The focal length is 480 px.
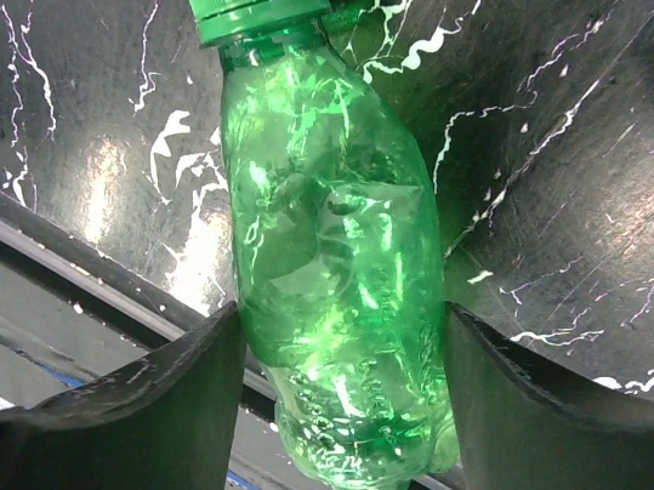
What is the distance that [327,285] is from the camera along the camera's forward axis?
0.402ft

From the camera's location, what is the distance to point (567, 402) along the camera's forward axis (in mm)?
70

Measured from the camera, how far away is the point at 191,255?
0.196 meters

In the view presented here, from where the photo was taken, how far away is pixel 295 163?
0.386 ft

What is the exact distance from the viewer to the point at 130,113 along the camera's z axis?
17.0 centimetres

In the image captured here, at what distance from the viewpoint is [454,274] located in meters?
0.161

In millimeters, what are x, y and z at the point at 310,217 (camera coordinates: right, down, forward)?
(-4, -7, 119)

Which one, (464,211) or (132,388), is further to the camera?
(464,211)

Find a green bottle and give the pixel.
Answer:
[329, 262]

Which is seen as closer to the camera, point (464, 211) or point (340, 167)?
point (340, 167)

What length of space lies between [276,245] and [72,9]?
0.108 m

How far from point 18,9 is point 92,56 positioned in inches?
1.11

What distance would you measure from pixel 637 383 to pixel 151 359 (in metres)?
0.159

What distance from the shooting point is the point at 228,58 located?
0.386ft

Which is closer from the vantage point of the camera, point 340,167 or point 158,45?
point 340,167

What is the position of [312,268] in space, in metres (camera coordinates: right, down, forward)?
(-0.004, 0.006, 0.121)

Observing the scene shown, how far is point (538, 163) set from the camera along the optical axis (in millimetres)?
133

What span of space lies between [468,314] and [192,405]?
7.3 centimetres
